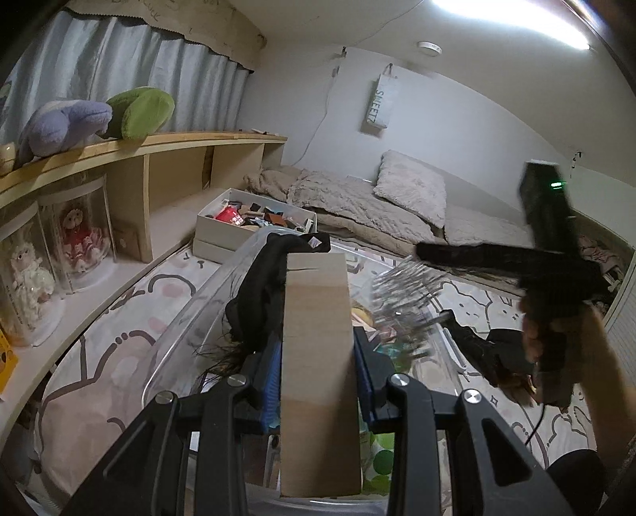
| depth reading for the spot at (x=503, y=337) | 0.512 meters. |
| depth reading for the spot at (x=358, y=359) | 0.096 meters. |
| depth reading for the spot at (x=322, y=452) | 0.076 meters. |
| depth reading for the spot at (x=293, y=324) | 0.111 meters. |
